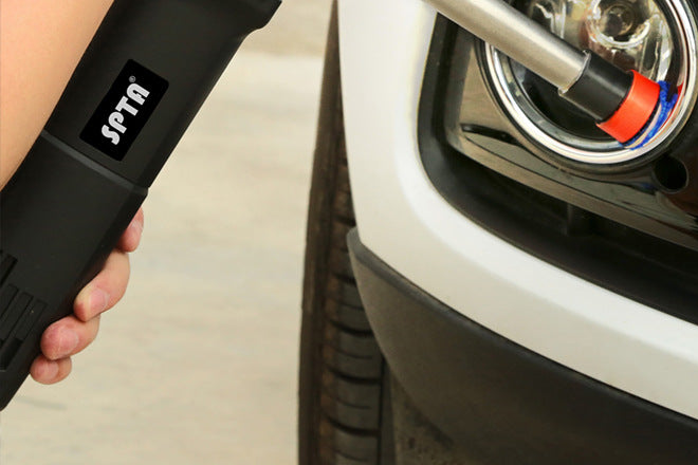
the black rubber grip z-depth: 0.961 m
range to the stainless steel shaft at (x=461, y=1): 0.932 m
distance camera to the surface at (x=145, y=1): 0.894 m
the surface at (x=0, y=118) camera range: 0.808 m
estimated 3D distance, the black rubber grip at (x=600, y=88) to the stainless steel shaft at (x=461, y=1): 0.086 m
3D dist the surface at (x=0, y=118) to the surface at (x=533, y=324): 0.326 m
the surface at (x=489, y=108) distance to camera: 1.042 m
